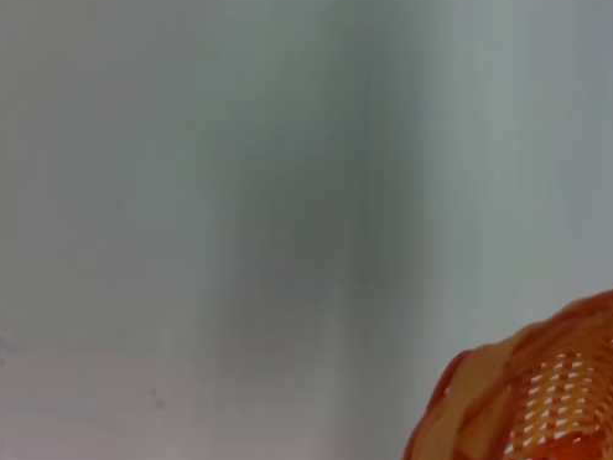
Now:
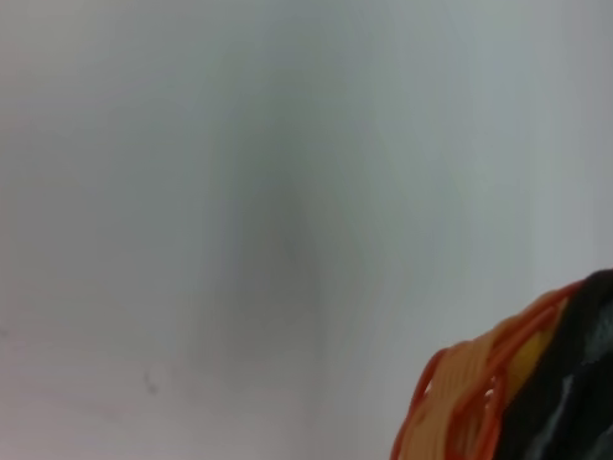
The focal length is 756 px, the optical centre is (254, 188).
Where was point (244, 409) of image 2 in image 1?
[255, 426]
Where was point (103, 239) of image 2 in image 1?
[115, 258]
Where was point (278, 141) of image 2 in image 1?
[287, 158]
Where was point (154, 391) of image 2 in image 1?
[165, 409]
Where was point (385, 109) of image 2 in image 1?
[394, 125]
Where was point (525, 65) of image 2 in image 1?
[533, 78]
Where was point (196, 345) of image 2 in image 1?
[207, 362]
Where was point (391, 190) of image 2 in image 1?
[401, 205]
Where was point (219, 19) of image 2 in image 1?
[229, 37]
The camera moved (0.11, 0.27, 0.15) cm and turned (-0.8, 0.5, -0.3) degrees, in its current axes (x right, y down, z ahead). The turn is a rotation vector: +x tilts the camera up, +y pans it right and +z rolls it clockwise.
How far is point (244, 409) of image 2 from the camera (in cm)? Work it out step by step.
Match in image 1: (255, 426)
Lens distortion: small
With the camera's turn undone = (255, 426) rotated by (0.8, -0.5, 0.3) degrees = (247, 414)
Disparity in y = 414 - 409 = 5 px, too small to triangulate
Depth by eye ≈ 29.4 cm
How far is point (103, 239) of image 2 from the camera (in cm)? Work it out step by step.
Match in image 1: (115, 258)
Lens distortion: small
With the camera's turn undone = (115, 258) rotated by (0.8, -0.5, 0.3) degrees = (108, 247)
Disparity in y = 247 - 239 = 8 px, too small to triangulate
Depth by eye ≈ 25.3 cm
